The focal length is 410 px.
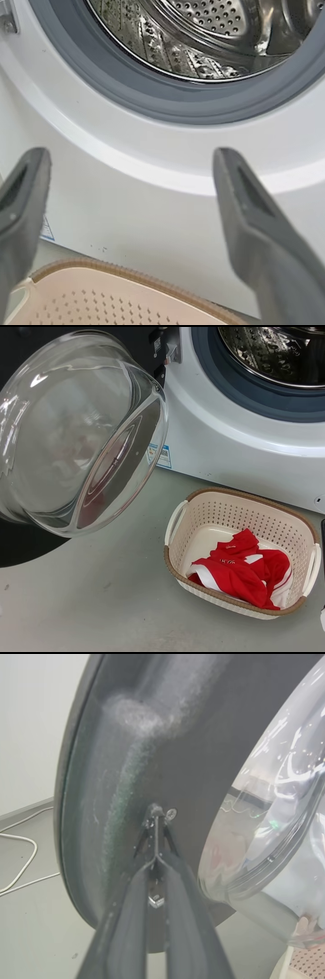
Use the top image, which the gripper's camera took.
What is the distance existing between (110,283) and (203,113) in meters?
0.246

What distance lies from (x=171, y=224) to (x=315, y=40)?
28.5 cm

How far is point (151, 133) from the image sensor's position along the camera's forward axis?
0.484 metres

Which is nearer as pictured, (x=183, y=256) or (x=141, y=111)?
(x=141, y=111)

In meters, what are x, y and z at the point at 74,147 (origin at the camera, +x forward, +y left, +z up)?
(0.529, 0.115, 0.019)

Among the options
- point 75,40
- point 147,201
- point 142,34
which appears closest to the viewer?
point 75,40

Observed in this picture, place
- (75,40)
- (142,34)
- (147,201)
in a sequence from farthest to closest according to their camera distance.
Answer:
1. (142,34)
2. (147,201)
3. (75,40)

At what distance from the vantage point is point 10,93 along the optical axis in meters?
0.526

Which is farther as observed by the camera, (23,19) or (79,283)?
(79,283)

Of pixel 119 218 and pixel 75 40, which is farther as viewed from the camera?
pixel 119 218

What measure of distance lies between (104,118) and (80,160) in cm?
7.4

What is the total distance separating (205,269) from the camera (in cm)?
56.8

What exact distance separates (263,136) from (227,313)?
0.192 metres

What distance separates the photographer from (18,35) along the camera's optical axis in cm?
48.2

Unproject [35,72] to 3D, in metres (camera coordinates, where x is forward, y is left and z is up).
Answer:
(0.508, 0.161, 0.113)

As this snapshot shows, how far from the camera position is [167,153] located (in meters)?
0.491

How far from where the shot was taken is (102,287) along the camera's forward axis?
0.535 m

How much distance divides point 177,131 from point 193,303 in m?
0.194

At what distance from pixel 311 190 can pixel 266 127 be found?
0.074 metres

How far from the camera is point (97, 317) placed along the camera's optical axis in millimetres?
568

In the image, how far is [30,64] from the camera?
0.505 m

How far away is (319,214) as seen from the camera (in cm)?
43.1

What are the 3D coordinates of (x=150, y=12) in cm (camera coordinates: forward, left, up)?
(77.3, 2.4, 28.4)
